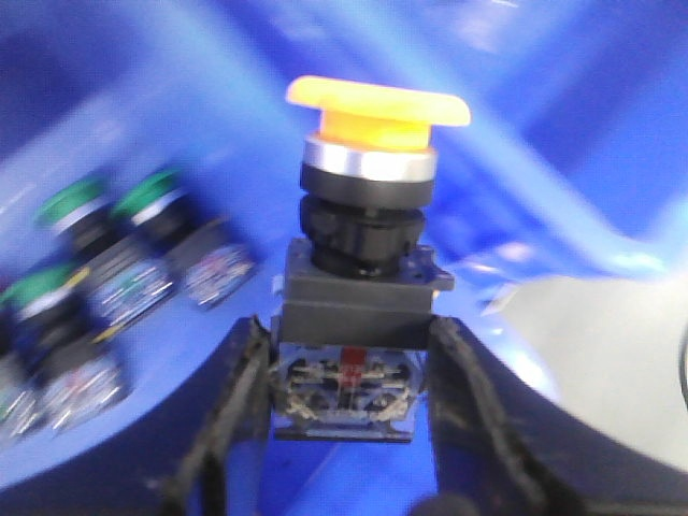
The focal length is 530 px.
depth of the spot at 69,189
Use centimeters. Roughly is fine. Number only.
28
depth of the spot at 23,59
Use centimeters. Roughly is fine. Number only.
30
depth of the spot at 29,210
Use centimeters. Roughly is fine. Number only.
29
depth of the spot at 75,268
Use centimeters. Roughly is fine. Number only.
27
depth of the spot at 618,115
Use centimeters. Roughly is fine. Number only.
40
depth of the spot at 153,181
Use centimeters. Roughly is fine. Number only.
28
